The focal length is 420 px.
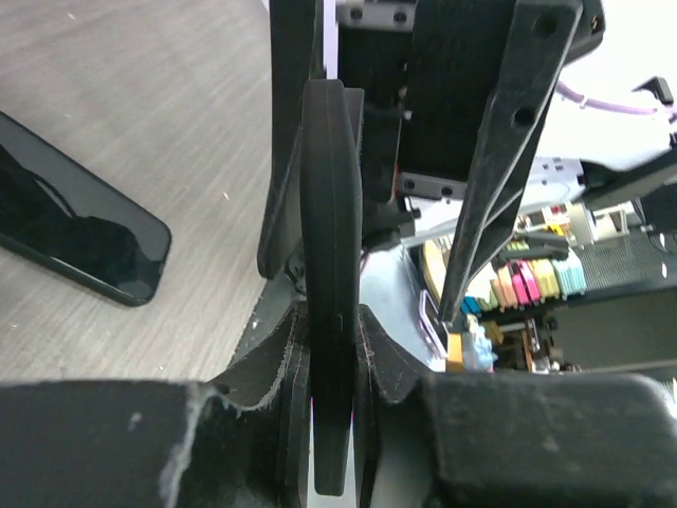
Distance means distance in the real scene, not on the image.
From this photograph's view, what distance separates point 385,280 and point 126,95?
1.768 feet

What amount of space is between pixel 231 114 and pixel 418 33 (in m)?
0.36

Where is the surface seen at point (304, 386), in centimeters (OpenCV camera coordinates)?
(-0.8, 2.8, 8.8)

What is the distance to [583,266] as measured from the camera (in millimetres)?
4664

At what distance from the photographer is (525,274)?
446.5cm

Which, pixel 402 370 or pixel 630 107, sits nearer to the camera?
pixel 402 370

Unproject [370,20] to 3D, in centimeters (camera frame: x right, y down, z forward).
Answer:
(1.4, -10.6, 18.6)

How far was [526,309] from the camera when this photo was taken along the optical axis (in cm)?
466.7

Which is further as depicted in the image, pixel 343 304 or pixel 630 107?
pixel 630 107

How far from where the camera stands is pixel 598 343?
4.11m

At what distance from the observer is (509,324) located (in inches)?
182.91

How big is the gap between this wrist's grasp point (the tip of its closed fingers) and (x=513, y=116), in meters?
0.10

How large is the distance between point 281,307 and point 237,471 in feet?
1.43

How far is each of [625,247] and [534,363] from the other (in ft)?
8.86

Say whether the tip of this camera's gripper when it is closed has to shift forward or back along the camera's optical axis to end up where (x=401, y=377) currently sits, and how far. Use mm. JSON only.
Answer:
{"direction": "back", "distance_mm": 72}

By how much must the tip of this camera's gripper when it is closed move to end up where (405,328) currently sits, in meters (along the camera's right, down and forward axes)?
(0.132, 0.122, 0.659)

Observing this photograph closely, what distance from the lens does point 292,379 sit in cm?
8.0

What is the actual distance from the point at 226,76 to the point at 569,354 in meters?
4.59

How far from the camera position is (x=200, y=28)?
18.76 inches

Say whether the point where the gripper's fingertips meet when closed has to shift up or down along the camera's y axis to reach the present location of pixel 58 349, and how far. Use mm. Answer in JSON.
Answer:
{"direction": "down", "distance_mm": 40}

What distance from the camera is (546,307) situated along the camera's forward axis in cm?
459.3

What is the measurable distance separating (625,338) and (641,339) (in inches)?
4.97

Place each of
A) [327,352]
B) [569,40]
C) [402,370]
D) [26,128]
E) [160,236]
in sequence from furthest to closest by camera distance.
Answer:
[160,236] → [26,128] → [569,40] → [327,352] → [402,370]

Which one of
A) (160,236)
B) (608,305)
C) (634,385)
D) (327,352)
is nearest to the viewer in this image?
(634,385)

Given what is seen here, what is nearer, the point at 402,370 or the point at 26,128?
the point at 402,370

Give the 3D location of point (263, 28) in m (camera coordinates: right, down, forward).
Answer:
(-0.113, -0.342, 0.618)

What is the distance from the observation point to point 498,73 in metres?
0.17
